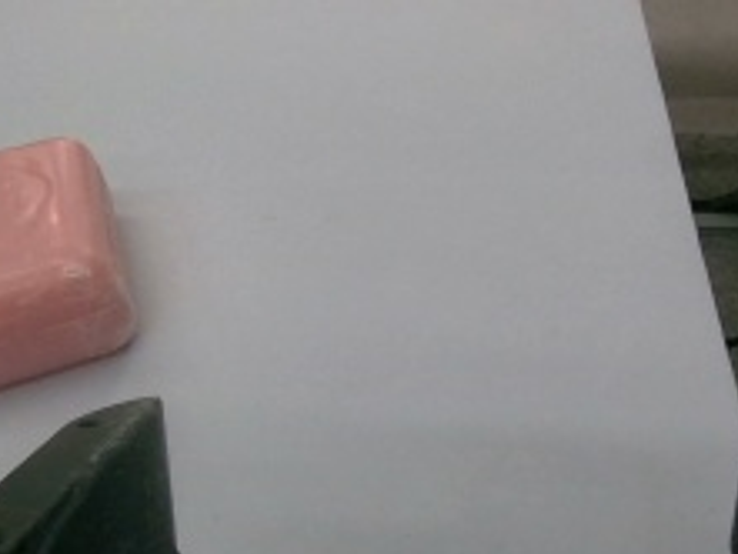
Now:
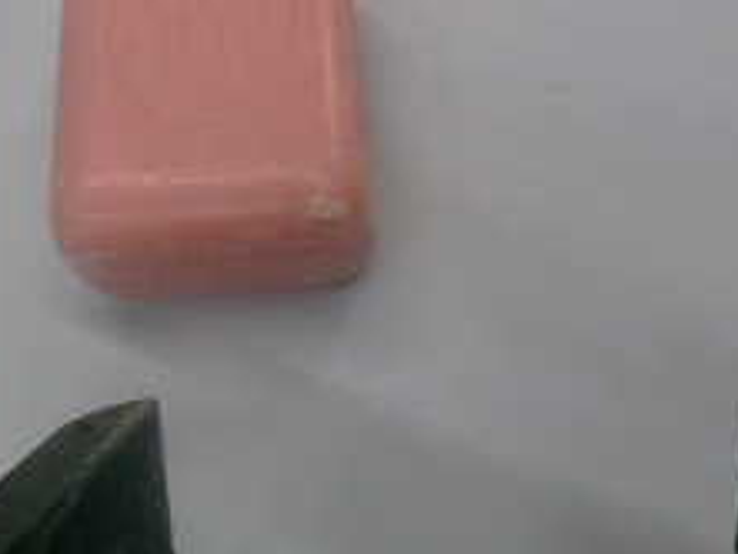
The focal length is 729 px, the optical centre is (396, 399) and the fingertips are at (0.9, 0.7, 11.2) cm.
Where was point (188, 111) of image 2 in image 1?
out of view
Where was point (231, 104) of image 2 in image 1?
[7, 237]
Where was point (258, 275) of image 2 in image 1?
[42, 343]
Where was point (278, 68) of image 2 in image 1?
[40, 213]
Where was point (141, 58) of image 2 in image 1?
out of view
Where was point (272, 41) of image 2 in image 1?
[36, 202]
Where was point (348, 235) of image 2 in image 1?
[98, 292]
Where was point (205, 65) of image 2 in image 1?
out of view
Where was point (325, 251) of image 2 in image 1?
[86, 310]
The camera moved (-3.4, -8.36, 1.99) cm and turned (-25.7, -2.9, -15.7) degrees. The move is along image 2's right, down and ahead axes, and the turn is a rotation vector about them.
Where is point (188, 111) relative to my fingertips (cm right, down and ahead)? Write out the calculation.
In image 1: out of view, so can't triangulate
Estimated depth ≈ 11.7 cm
Right of the camera = (x − centre x) × depth ÷ focal length = (188 − 396) × 11.7 ÷ 729 = -3.3 cm
Down from the camera = (y − centre y) × depth ÷ focal length = (111 − 399) × 11.7 ÷ 729 = -4.6 cm
From the fingertips = (right, down, depth) − fingertips = (-3.3, -4.6, 11.7) − (0.9, 0.7, 11.2) = (-4.2, -5.3, 0.5) cm
If I closed now, would that point be between the fingertips? no
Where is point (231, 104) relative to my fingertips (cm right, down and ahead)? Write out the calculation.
In image 1: (7, 237)
Lens distortion: small
With the camera's turn undone = (7, 237) rotated by (25.7, 2.9, 15.7) degrees = (77, -295)
Parallax in y = -295 − 104 = -399 px
Pixels from centre = -295 − 399 = -694 px
Depth = (focal length × move down − pixels from centre × move ahead) ÷ parallax = (729 × (-8.36) − (-694) × 1.99) ÷ (-399) = (-6094.44 − (-1381.06)) ÷ (-399) = -4713.38 ÷ (-399) = 11.8 cm
Right of the camera = (x − centre x) × depth ÷ focal length = (231 − 396) × 11.8 ÷ 729 = -2.7 cm
Down from the camera = (y − centre y) × depth ÷ focal length = (104 − 399) × 11.8 ÷ 729 = -4.8 cm
From the fingertips = (right, down, depth) − fingertips = (-2.7, -4.8, 11.8) − (0.9, 0.7, 11.2) = (-3.6, -5.5, 0.6) cm
If I closed now, would that point be between the fingertips? no
